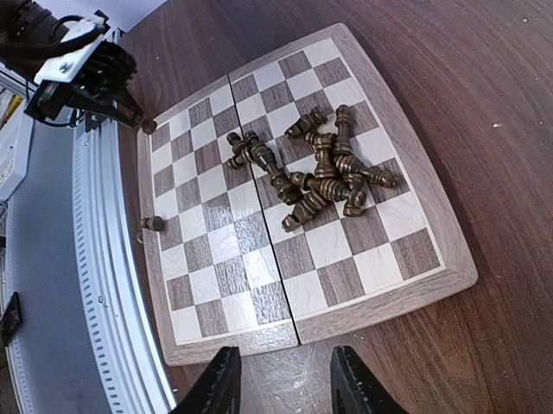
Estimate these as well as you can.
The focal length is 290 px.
Query: quick q: the spot at pixel (x=232, y=269) under 0.1m from the cam?
Result: No
Query: Quick one: depth of the spot at pixel (x=531, y=133)? Answer in a sentence.
Result: Seen from the camera, the spot at pixel (x=531, y=133) lies at a depth of 0.199m.
Query: Looking at this photo, what's the depth of the spot at pixel (x=391, y=270)? Answer in a sentence.
Result: The picture puts the spot at pixel (x=391, y=270) at a depth of 0.199m.
Query: Does the spot at pixel (x=327, y=322) lie beyond 0.09m of the camera?
Result: Yes
Query: The spot at pixel (x=305, y=396) is how far from the camera? Answer in a sentence.
Result: The distance from the camera to the spot at pixel (x=305, y=396) is 0.216m.
Query: Checking: how far is the spot at pixel (x=321, y=290) from my camera right now? Answer in a sentence.
Result: In camera coordinates, the spot at pixel (x=321, y=290) has a depth of 0.214m.
Query: Work out how far the spot at pixel (x=406, y=326) is from the spot at pixel (x=232, y=269). Answer in a sentence.
Result: Measured in 3D, the distance from the spot at pixel (x=406, y=326) to the spot at pixel (x=232, y=269) is 0.153m.
